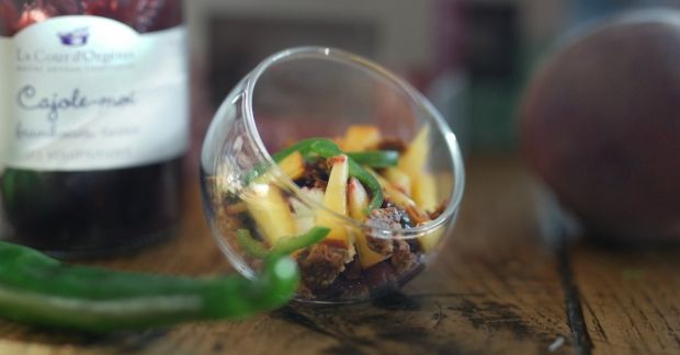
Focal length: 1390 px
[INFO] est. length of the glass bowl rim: 76mm.
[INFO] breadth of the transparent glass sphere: 77mm.
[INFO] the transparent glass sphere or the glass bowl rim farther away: The glass bowl rim.
